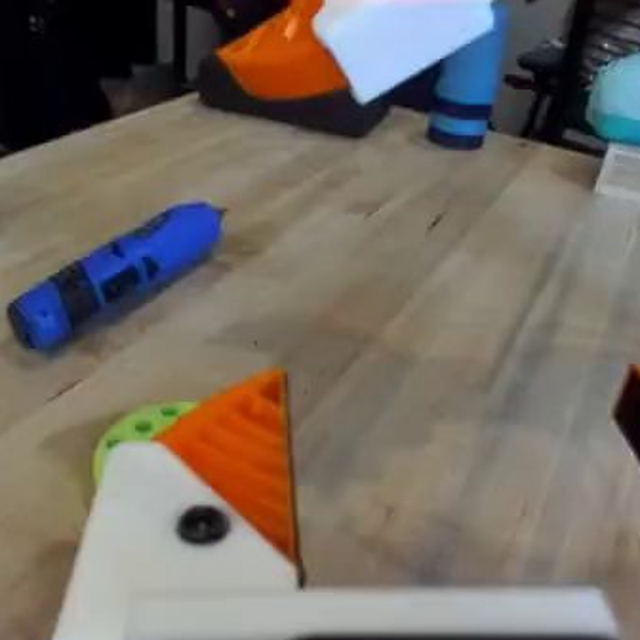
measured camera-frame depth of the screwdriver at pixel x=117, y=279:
481 mm
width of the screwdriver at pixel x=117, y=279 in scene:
44 mm
